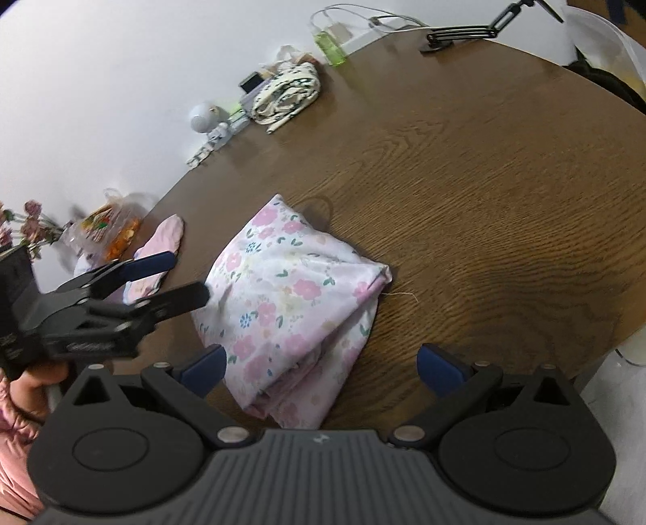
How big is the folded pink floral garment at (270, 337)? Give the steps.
Real span ≈ 12.5 cm
Opposite edges: (233, 399), (333, 236)
Span in the image = √((333 − 233)² + (399 − 236)²) = 191 px
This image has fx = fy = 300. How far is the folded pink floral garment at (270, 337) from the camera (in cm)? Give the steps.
Distance from the camera = focal length × real span / span in the image = 300 × 12.5 / 191 = 19.6 cm
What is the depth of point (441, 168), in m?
0.217
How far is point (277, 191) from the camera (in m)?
0.357
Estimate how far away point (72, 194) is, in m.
0.785
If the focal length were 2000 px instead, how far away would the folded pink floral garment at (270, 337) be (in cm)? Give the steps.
Distance from the camera = focal length × real span / span in the image = 2000 × 12.5 / 191 = 130.9 cm
